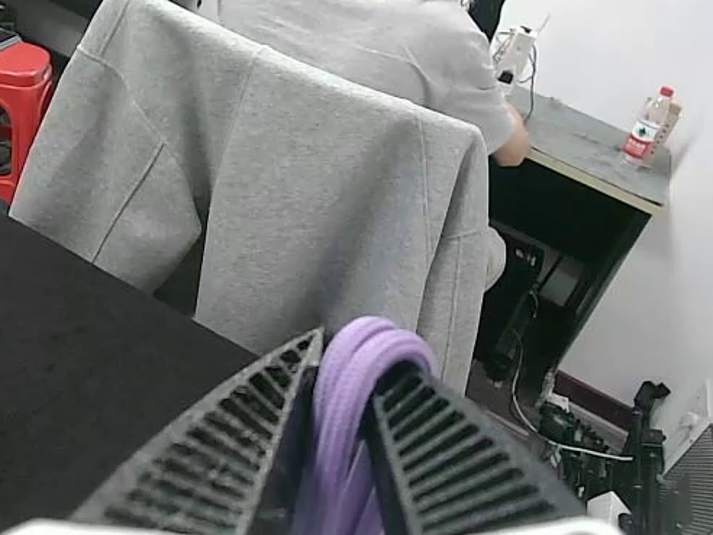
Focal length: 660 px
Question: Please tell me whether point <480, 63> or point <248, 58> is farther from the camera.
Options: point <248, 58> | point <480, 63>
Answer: point <480, 63>

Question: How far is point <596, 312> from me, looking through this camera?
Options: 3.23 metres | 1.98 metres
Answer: 1.98 metres

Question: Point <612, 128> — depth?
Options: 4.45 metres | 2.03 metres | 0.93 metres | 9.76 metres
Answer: 2.03 metres

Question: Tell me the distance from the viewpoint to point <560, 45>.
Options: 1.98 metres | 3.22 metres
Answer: 1.98 metres

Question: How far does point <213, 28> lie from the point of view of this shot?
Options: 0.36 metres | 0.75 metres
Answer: 0.75 metres

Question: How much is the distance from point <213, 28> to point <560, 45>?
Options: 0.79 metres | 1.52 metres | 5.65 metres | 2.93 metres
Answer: 1.52 metres

